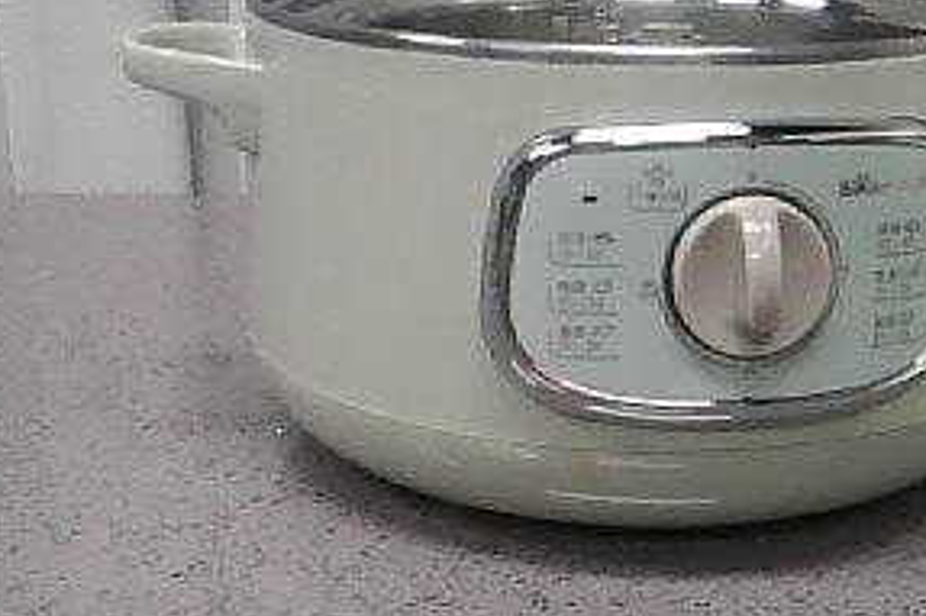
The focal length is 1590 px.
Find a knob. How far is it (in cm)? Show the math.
Pixel: (746, 278)
Opposite edges: (669, 277), (834, 277)
Apparent size = 834 − 669 = 165 px
Actual size ≈ 4.0 cm
Distance = focal length × actual size ÷ apparent size = 1590 × 4.0 ÷ 165 = 38.5 cm
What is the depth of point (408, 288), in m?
0.402
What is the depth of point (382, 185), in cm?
40.0
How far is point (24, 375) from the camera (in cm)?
55.8
